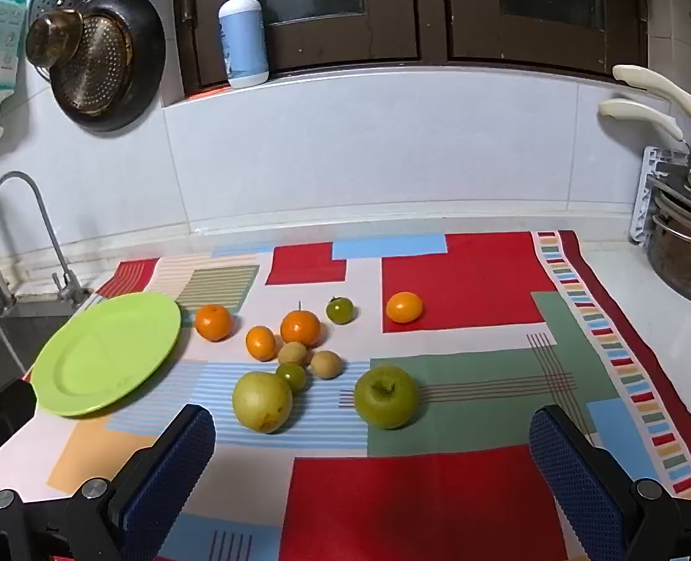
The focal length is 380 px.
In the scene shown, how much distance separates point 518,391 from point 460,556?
15.6 cm

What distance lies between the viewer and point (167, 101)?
47.8 cm

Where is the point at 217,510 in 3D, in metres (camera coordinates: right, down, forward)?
(-0.096, 0.165, 0.229)

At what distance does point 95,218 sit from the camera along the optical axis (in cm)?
57.1

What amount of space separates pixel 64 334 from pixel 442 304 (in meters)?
0.49

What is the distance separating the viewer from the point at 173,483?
7.9cm

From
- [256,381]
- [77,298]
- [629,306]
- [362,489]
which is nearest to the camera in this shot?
[362,489]

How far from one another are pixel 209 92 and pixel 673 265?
0.70m

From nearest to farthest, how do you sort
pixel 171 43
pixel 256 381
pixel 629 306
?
pixel 256 381 < pixel 629 306 < pixel 171 43

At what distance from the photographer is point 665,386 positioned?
0.846ft

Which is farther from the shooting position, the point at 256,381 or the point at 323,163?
the point at 323,163

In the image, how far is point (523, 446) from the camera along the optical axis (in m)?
0.25

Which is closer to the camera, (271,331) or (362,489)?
(362,489)

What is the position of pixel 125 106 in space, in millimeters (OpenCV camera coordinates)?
(-319, -250, 440)

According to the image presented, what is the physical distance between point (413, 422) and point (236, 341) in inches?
8.27

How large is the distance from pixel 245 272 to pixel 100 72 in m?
0.37

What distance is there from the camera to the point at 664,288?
0.39 meters

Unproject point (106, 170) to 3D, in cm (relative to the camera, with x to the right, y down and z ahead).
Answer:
(-39.5, -18.2, 52.2)

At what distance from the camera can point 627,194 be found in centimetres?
47.9

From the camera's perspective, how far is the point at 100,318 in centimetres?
44.2

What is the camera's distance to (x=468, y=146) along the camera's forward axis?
477 millimetres

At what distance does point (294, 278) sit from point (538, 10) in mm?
537

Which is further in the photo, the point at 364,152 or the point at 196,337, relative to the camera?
the point at 364,152
